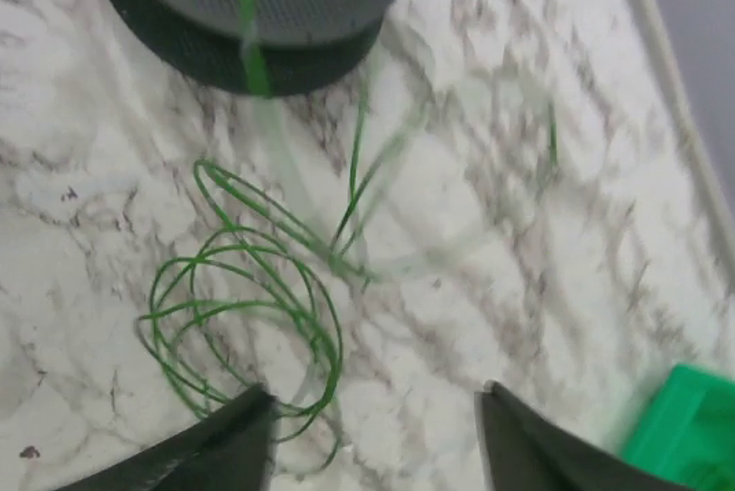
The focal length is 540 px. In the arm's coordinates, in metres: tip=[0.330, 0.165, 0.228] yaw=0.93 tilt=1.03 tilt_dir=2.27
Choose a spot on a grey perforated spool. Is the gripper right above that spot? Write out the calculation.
Grey perforated spool: at (291, 17)
Going straight down, the gripper lands at: (269, 393)
Gap right in the picture ≈ 0.000 m
Gap up in the picture ≈ 0.218 m
Picture right, in the arm's axes = (cos(yaw), sin(yaw)) = (cos(0.93), sin(0.93)) = (0.598, 0.802)
Picture up, in the arm's axes = (-sin(yaw), cos(yaw)) = (-0.802, 0.598)
Move = gap right × picture right + gap up × picture up = 0.000 × (0.598, 0.802) + 0.218 × (-0.802, 0.598) = (-0.175, 0.130) m
Target = tip + move = (0.330, 0.165) + (-0.175, 0.130) = (0.155, 0.295) m
Distance to move = √((-0.175)² + 0.130²) = 0.218 m
Lined up (within 0.02 m)? 0.218 ≥ 0.02, so no
